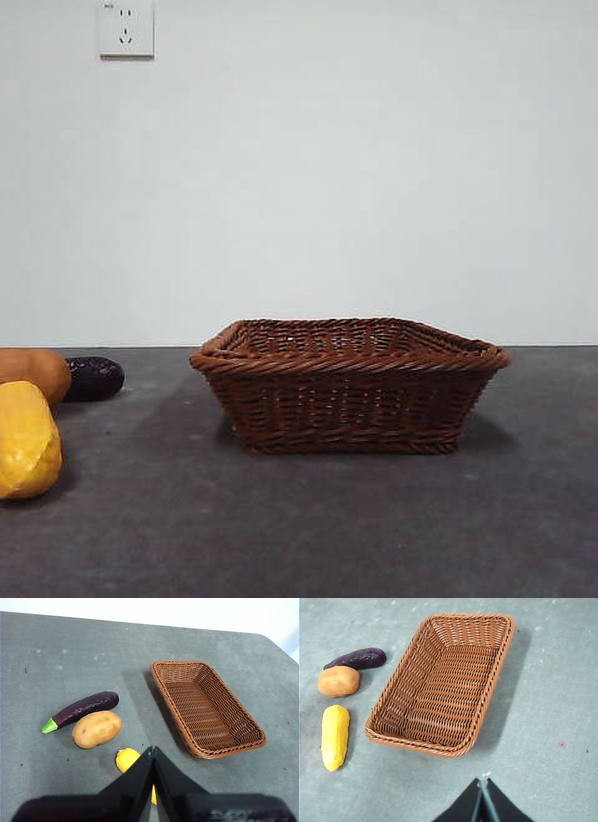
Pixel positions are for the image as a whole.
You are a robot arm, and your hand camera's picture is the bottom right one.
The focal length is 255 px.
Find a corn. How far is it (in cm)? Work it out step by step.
Position in the image: (335, 738)
Edges: (332, 771), (336, 704)
Apparent size = √((336 - 332)² + (771 - 704)²) = 67 px
Real size ≈ 12.6 cm
Distance = focal length × real size / apparent size = 255 × 12.6 / 67 = 48.0 cm
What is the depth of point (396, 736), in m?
0.420
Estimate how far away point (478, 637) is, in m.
0.506
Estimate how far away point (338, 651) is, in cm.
62.5
